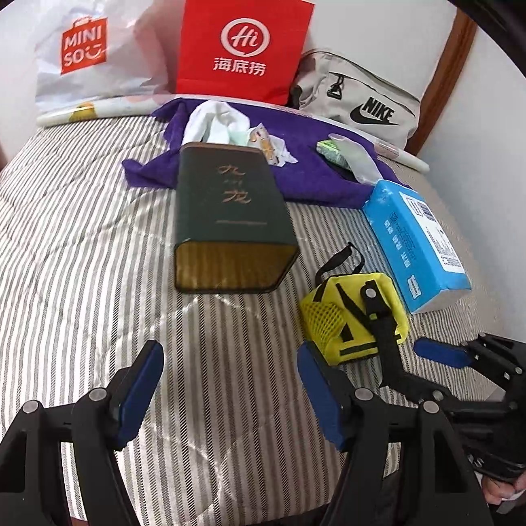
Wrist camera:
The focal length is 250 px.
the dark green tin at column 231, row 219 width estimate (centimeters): 8
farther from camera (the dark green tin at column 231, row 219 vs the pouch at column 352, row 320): pouch
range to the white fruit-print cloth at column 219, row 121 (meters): 0.24
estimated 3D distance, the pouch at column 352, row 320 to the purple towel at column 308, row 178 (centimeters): 16
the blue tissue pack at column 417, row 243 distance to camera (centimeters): 20
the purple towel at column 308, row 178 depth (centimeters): 25
